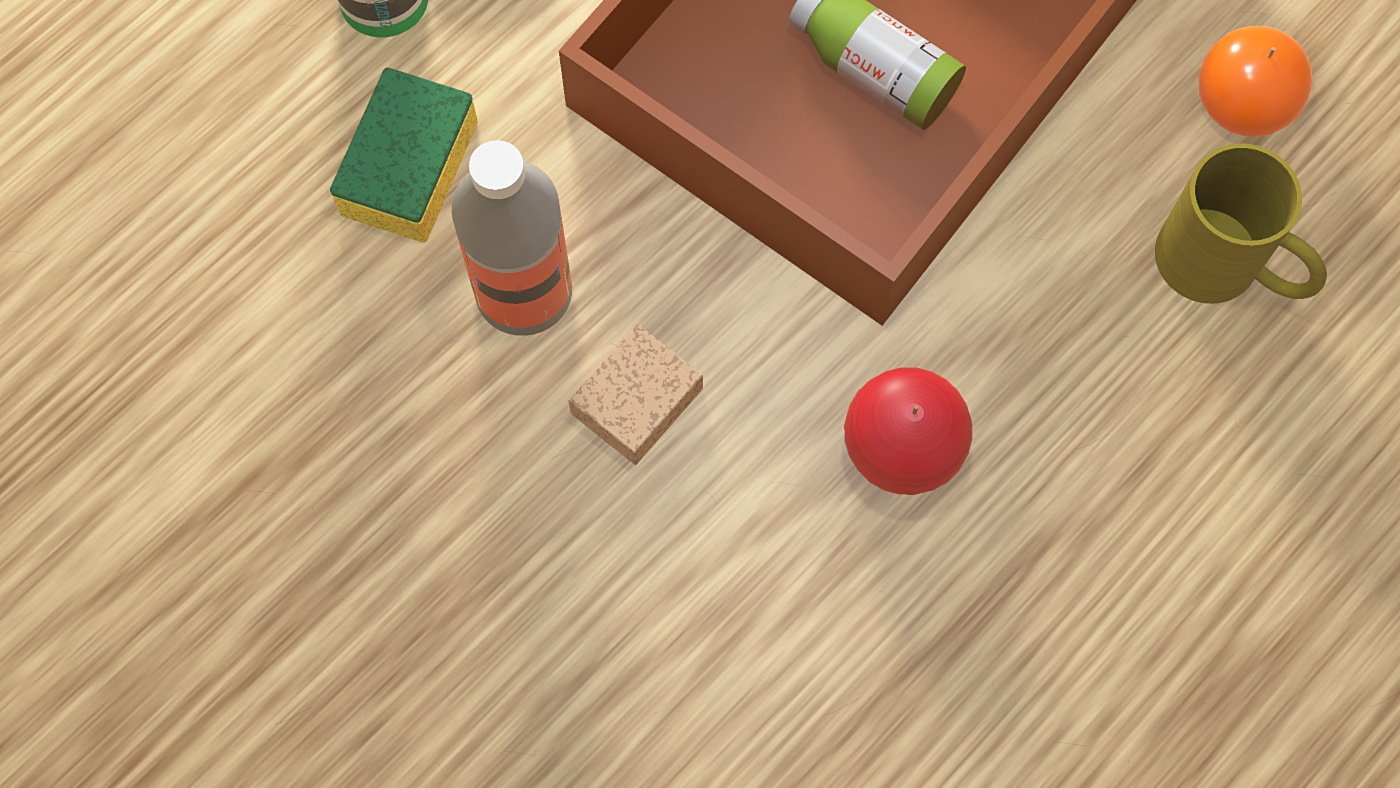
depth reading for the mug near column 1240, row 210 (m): 1.3
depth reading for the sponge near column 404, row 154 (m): 1.2
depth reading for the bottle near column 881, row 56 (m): 1.2
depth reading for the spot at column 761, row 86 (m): 1.3
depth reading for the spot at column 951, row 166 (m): 1.3
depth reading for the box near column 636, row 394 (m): 1.2
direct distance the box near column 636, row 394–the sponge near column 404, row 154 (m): 0.2
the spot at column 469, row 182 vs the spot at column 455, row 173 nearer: spot at column 469, row 182
